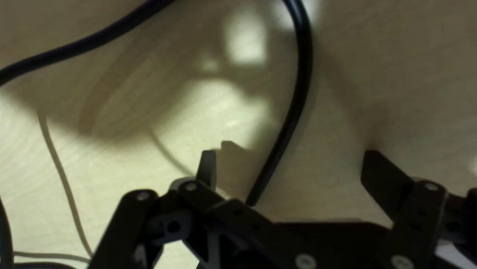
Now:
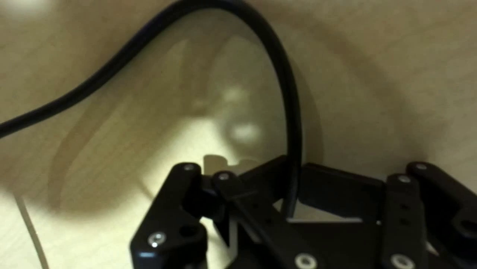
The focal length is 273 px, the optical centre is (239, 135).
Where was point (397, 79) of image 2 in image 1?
[443, 77]
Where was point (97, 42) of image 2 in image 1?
out of view
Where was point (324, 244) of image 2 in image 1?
on the gripper
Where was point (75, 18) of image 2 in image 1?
out of view
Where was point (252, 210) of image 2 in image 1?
on the gripper
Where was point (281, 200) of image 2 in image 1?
on the gripper
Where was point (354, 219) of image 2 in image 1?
on the gripper
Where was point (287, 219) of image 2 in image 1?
on the gripper
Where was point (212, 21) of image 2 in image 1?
out of view
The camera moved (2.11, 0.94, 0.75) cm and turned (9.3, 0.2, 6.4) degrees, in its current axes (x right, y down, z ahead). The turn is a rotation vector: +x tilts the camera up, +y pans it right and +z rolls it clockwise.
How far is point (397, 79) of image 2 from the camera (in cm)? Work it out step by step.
Match in image 1: (443, 77)
Lens distortion: small
Without the rotation = (443, 77) rotated by (-9.3, -0.2, -6.4) degrees = (431, 101)
Disparity in x = 431 - 397 = 34 px
Pixels from centre = 431 - 239 = 192 px
Depth = (focal length * move right - pixels from centre * move ahead) / disparity = (273 * 2.11 - 192 * 0.75) / 34 = (576.03 - 144) / 34 = 432.03 / 34 = 12.7 cm
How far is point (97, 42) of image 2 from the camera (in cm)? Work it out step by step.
Match in image 1: out of view, so can't triangulate
Depth by eye ≈ 15.8 cm
